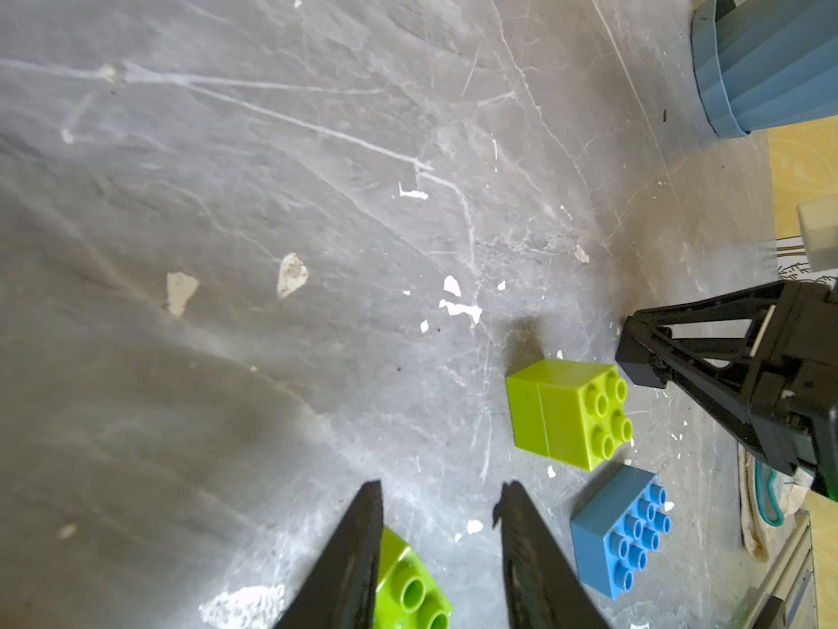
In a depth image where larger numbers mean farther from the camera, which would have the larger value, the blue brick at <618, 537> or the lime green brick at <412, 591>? the blue brick
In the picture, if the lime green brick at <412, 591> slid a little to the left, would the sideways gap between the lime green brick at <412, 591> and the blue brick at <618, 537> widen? yes
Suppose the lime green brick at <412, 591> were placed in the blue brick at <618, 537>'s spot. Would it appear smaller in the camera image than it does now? yes
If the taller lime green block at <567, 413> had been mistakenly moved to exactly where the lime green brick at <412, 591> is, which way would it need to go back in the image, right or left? right
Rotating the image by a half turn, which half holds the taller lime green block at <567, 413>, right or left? left
